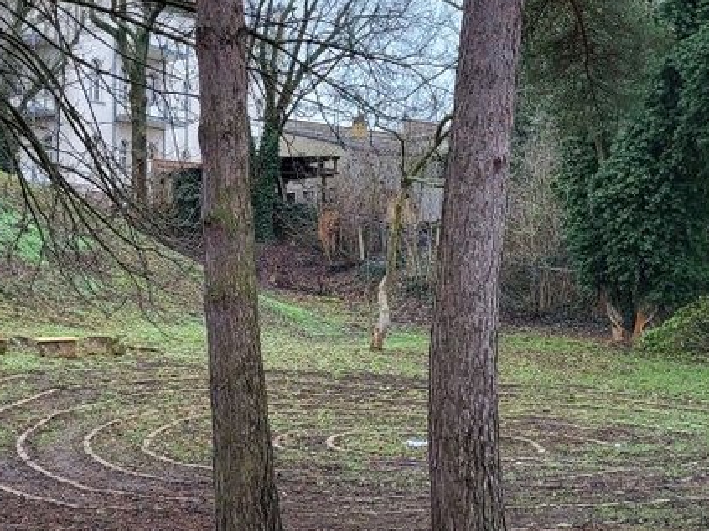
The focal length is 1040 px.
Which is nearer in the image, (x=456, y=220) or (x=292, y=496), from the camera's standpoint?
(x=456, y=220)

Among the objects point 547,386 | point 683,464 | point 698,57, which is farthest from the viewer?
point 698,57

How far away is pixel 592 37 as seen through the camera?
370 inches

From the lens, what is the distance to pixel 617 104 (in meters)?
11.7

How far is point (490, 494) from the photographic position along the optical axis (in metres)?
5.84

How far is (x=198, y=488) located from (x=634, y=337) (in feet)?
48.3

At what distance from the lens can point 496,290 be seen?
5913 mm

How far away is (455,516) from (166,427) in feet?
22.6

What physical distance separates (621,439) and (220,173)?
8.22 metres

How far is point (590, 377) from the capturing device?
1788cm

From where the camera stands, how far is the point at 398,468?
10.5 m

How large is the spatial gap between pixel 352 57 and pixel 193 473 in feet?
16.5

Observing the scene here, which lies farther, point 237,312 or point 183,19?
point 183,19

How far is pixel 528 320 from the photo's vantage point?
26.2m

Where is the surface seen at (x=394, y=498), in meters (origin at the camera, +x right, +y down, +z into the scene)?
(0.35, 2.04, 9.10)

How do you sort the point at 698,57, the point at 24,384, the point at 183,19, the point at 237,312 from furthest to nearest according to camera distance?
the point at 698,57, the point at 24,384, the point at 183,19, the point at 237,312

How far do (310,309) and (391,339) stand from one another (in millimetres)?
3764

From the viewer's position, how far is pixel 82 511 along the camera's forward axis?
8484mm

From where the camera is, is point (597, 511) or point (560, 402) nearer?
point (597, 511)

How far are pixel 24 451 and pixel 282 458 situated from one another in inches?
109

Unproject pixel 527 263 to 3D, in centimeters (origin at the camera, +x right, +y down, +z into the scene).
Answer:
(414, 0, 2631)

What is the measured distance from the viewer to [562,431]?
12816mm

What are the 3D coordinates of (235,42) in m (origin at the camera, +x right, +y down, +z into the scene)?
(-0.62, -1.15, 5.45)
